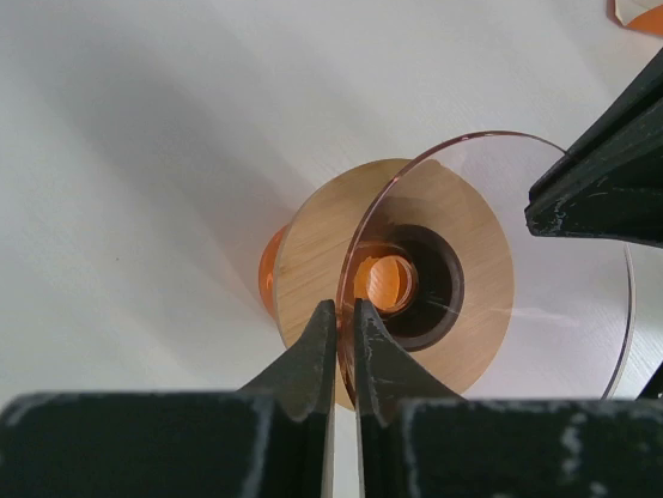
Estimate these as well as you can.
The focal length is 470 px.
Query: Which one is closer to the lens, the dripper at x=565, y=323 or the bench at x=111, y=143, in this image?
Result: The dripper.
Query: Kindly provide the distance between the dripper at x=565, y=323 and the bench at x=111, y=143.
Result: 28.6 centimetres.
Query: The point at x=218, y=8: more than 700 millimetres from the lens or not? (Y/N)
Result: N.
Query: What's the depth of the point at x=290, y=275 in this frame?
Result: 19.9 centimetres.
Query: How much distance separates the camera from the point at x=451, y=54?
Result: 38.2 centimetres.
